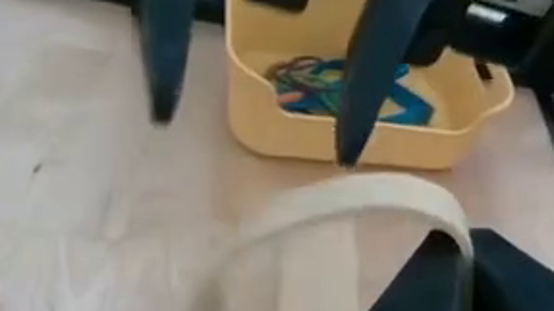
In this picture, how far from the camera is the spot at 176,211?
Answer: 0.409 m.
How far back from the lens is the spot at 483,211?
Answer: 0.453 m.
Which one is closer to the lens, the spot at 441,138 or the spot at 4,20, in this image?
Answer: The spot at 441,138.
